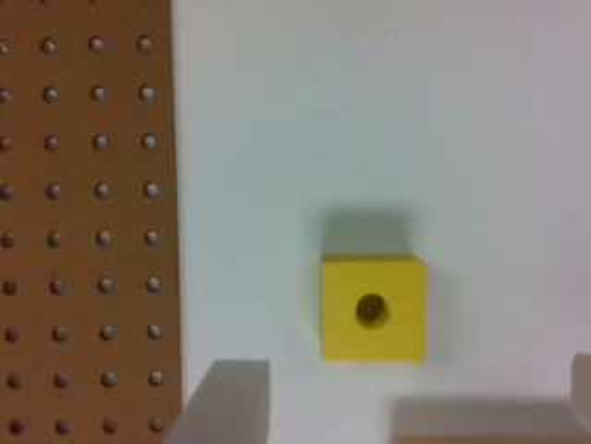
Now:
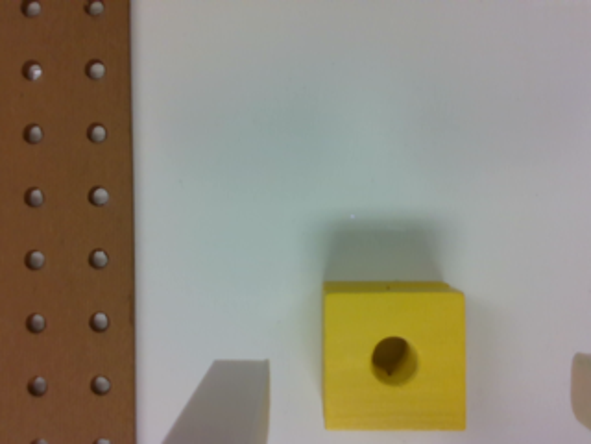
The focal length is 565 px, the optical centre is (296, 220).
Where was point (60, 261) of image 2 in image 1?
[122, 239]
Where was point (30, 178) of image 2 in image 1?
[98, 175]
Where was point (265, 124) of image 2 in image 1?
[276, 134]
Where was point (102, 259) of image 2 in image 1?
[154, 238]
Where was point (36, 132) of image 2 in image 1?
[101, 140]
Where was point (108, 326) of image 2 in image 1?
[159, 287]
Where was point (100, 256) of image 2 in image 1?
[153, 235]
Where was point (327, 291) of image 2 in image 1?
[324, 261]
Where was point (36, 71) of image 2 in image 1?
[100, 93]
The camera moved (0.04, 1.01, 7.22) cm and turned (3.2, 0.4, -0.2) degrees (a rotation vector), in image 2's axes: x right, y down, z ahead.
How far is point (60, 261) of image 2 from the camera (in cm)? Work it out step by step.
Match in image 1: (122, 239)
Lens distortion: small
Without the rotation = (122, 239) rotated by (-3.2, -0.4, 0.2) degrees = (117, 270)
Disparity in x = 117 − 60 = 57 px
Pixels from centre = 117 − 296 = -179 px
Depth = (focal length × move right − pixels from centre × move ahead) ÷ disparity = (565 × 0.04 − (-179) × 7.22) ÷ 57 = (22.6 − (-1292.38)) ÷ 57 = 1314.98 ÷ 57 = 23.1 cm
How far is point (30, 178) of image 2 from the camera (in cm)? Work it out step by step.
Match in image 1: (98, 175)
Lens distortion: small
Without the rotation = (98, 175) rotated by (-3.2, -0.4, 0.2) degrees = (94, 206)
Disparity in x = 94 − 30 = 64 px
Pixels from centre = 94 − 296 = -202 px
Depth = (focal length × move right − pixels from centre × move ahead) ÷ disparity = (565 × 0.04 − (-202) × 7.22) ÷ 64 = (22.6 − (-1458.44)) ÷ 64 = 1481.04 ÷ 64 = 23.1 cm
